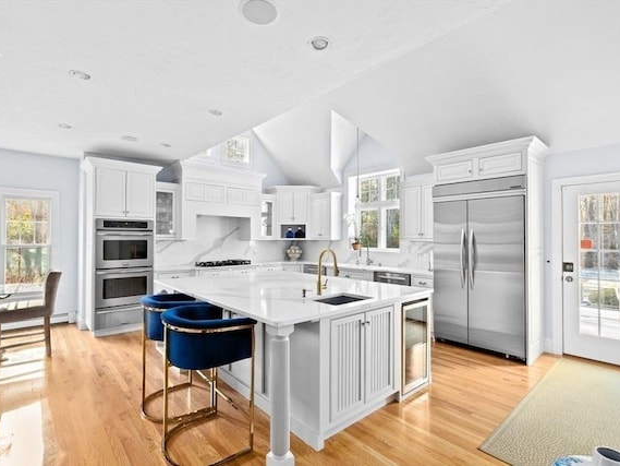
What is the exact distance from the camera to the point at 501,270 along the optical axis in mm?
3956

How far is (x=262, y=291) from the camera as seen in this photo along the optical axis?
2919 mm

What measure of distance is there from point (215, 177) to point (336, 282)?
3.40 metres

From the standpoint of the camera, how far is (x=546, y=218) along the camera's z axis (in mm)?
4171

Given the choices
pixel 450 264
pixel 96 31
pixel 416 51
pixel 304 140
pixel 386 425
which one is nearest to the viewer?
pixel 96 31

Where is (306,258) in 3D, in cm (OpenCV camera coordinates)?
(-7, 53, 735)

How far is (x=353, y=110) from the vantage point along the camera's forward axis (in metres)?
4.93

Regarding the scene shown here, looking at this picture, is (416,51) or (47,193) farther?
(47,193)

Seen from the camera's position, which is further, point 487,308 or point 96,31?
point 487,308

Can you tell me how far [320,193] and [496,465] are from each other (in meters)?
5.19

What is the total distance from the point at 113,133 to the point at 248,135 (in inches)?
118

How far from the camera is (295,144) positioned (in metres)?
6.49

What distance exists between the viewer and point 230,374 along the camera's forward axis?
10.2 feet

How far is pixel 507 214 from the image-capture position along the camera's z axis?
3.90 m

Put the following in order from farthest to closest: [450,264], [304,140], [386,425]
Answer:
[304,140] → [450,264] → [386,425]

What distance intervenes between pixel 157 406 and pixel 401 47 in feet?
10.6

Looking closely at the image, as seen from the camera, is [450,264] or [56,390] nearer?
[56,390]

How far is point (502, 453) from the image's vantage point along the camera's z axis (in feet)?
7.23

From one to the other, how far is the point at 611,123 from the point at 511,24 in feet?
5.16

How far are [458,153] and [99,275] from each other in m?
4.92

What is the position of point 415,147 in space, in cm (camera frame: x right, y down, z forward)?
(153, -123, 503)

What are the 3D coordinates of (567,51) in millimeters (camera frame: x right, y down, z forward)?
(2212, -1558, 3022)

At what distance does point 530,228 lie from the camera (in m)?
3.83
